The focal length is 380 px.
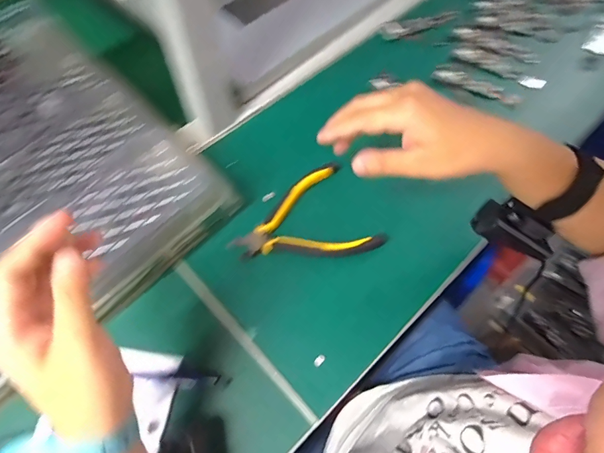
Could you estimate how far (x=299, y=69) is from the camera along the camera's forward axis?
46.8cm

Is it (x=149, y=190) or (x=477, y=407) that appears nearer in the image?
(x=477, y=407)

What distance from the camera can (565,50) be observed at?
0.547m

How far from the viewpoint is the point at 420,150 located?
0.274 metres

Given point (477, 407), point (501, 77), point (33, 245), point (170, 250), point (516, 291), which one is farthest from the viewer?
point (516, 291)

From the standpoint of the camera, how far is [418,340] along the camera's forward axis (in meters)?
0.507

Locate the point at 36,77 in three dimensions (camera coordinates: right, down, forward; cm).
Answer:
(-31.1, -17.4, 44.3)

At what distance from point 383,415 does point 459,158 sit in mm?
284

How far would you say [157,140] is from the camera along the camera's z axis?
39.1 cm

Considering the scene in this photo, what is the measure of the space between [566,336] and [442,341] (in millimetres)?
276

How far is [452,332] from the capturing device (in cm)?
52.7

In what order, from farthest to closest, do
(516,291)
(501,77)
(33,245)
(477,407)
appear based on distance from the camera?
(516,291)
(501,77)
(477,407)
(33,245)

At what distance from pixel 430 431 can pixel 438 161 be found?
8.30 inches

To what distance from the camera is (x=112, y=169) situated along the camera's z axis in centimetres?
37.9

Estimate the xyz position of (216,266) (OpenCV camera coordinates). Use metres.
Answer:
(-0.086, 0.040, 0.382)

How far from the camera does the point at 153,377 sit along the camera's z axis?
1.087ft

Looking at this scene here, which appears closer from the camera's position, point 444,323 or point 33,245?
point 33,245

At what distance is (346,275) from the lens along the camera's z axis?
393 mm

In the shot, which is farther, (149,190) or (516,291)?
(516,291)

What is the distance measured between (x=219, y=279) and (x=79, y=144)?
20.4 centimetres

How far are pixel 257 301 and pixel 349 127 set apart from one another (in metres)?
0.193

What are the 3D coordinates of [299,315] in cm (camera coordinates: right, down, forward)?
(-0.2, 9.0, 38.3)

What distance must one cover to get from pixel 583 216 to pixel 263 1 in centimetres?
46.1
